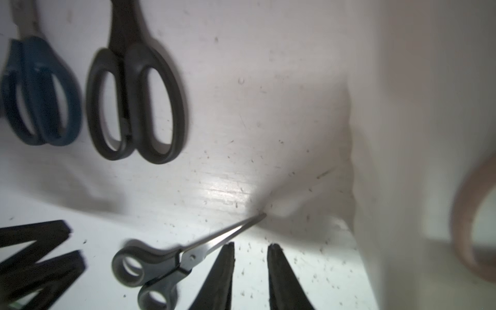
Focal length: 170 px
Say whether the black scissors @ <128, 57> is less than 200 mm from the pincer tips. Write 1 for yes and 0 for no.

1

